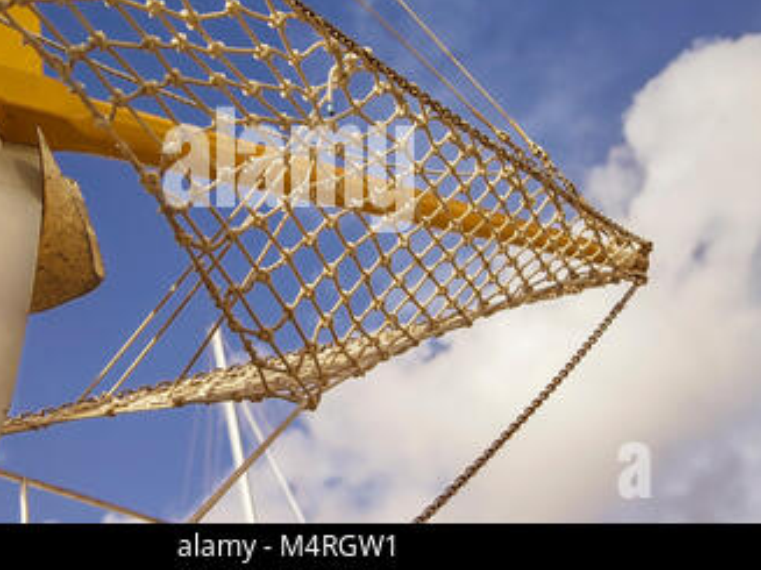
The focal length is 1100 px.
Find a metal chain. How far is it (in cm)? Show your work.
Pixel: (524, 412)
Edge pixels: (422, 522), (641, 285)
Size in the image = √((641 − 422)² + (522 − 285)²) = 323 px
Actual size ≈ 145.2 cm
Distance = focal length × actual size / size in the image = 1100 × 145.2 / 323 = 494.5 cm
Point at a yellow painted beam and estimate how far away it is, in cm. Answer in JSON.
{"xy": [145, 131], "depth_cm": 373.7}
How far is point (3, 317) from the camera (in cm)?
364.0
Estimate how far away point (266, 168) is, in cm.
416.3
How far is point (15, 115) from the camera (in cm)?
391.3
